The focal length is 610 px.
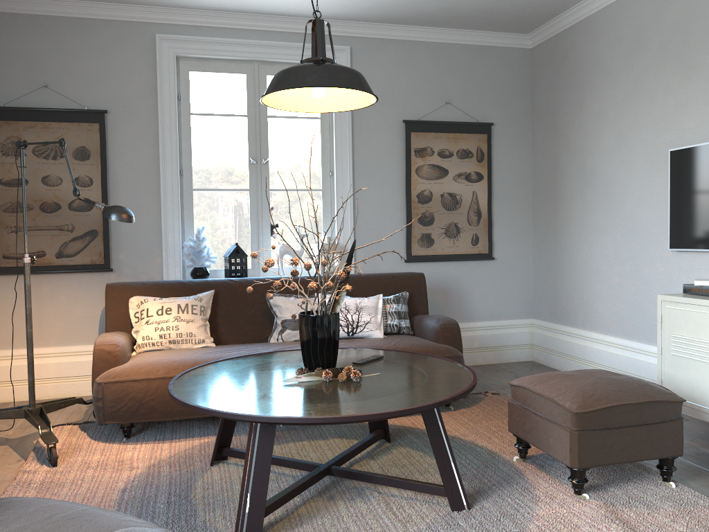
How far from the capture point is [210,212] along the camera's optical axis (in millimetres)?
4598

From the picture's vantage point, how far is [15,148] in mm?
4166

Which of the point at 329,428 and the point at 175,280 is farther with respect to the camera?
the point at 175,280

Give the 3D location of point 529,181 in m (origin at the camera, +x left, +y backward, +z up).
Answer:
(-1.49, -5.24, 0.69)

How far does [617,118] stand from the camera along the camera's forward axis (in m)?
4.18

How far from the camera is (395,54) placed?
4.89 metres

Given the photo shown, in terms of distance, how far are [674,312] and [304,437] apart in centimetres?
200

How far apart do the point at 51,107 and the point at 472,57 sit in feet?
10.6

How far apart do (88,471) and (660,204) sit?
3547 millimetres

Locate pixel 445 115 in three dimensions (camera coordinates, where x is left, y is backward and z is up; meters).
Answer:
(-0.74, -5.02, 1.20)

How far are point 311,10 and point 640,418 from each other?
3.48m

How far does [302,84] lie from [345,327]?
6.05 feet

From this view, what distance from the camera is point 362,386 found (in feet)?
8.03

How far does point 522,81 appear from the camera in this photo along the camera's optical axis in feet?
17.0

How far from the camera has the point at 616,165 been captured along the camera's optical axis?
4.21 meters

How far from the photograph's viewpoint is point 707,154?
342 cm

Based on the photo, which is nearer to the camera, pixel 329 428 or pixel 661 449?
pixel 661 449

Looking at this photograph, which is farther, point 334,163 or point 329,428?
point 334,163

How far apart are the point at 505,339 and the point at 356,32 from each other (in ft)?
9.07

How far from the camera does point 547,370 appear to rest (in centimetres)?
485

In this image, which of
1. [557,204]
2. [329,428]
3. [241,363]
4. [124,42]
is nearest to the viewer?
[241,363]

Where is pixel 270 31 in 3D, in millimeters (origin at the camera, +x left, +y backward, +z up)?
(634, -4625, 1735)

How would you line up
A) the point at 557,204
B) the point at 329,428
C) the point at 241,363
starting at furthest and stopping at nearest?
the point at 557,204
the point at 329,428
the point at 241,363
